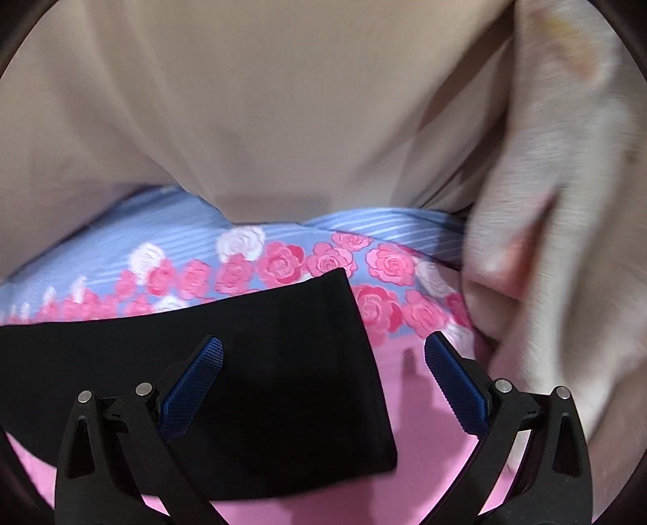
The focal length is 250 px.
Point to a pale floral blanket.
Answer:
(566, 202)

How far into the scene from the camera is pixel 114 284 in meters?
0.162

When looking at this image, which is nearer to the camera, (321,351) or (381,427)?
(381,427)

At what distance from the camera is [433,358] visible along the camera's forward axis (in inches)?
3.94

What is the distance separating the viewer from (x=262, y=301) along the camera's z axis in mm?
149

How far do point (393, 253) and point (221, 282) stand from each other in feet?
0.385

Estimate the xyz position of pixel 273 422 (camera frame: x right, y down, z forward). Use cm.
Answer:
(-2.5, 8.3, 10.7)

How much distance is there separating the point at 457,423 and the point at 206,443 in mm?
137

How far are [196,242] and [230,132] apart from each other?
9.7 cm

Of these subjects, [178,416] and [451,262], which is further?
[451,262]

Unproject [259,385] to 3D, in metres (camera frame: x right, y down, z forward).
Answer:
(-0.033, 0.066, 0.119)

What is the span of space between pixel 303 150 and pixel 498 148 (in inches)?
4.93

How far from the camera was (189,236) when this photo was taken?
183mm

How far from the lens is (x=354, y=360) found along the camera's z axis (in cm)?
12.4

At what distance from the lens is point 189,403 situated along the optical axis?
0.238 feet

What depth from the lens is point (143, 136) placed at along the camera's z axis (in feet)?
0.372

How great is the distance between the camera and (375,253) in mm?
162

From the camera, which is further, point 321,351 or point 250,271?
point 250,271
